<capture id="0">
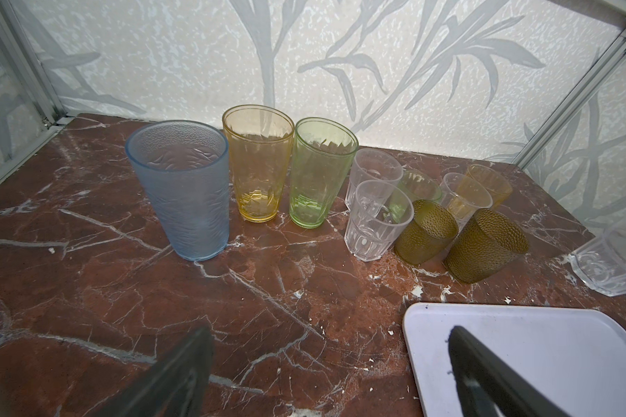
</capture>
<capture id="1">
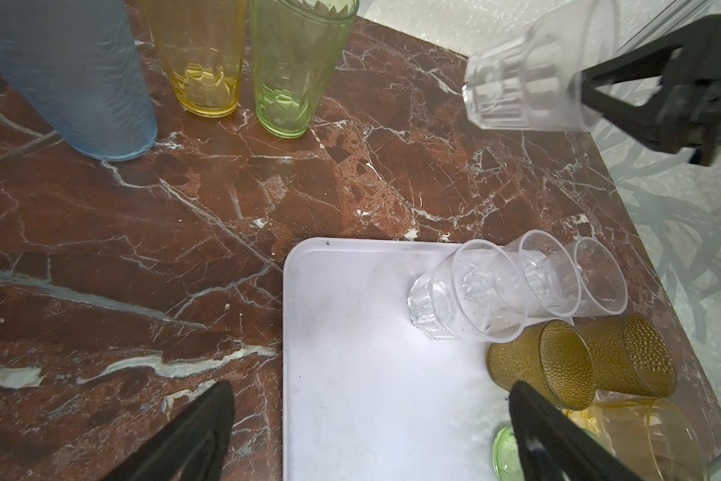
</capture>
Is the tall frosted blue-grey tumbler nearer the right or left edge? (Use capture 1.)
left

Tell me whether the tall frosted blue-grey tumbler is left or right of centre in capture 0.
left

